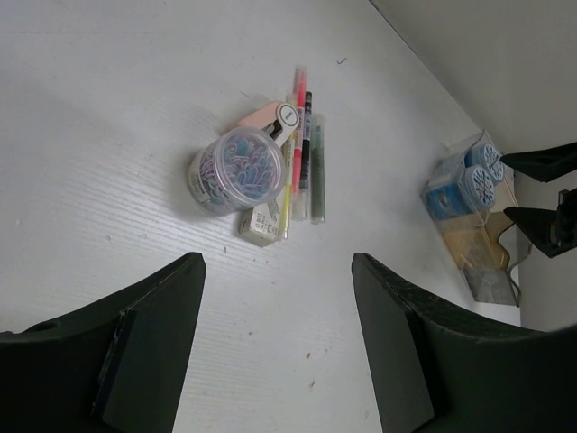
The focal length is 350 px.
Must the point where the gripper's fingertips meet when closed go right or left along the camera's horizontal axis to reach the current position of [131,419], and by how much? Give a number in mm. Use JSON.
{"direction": "left", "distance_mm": 32}

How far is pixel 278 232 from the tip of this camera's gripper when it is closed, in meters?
0.17

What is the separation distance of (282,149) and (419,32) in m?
0.39

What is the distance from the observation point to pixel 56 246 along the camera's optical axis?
8.42 inches

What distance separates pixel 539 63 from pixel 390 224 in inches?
16.03

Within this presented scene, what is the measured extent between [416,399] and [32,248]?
0.22m

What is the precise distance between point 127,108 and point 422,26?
502mm

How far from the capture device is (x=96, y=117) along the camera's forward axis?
0.24 metres

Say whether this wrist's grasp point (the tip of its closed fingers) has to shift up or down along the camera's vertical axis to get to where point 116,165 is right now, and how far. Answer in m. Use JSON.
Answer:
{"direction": "up", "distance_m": 0.055}

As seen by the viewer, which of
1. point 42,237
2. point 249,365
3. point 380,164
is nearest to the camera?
point 42,237

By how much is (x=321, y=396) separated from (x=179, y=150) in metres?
0.26

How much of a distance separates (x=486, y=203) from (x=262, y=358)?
364mm

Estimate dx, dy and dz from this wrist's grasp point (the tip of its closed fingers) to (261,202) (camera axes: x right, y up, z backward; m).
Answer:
(-0.016, 0.031, -0.115)

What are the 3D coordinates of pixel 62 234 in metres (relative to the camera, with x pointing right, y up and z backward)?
(-0.142, -0.008, -0.217)

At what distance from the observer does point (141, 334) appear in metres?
0.09

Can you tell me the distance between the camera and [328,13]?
0.44 metres

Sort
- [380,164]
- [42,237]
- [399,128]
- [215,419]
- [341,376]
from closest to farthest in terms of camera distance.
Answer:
1. [42,237]
2. [215,419]
3. [341,376]
4. [380,164]
5. [399,128]

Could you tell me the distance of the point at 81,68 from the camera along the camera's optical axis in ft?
0.78

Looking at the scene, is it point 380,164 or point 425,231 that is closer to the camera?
point 380,164

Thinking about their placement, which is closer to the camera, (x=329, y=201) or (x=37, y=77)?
(x=37, y=77)

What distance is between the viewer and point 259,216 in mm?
302

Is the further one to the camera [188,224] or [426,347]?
[188,224]

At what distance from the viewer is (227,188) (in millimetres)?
248

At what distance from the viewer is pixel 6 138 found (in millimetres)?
206

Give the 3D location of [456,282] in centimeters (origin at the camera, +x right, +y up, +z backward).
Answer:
(25.8, -9.5, -54.7)

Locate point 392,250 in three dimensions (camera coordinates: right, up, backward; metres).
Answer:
(0.129, -0.036, -0.447)

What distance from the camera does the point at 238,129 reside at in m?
0.26
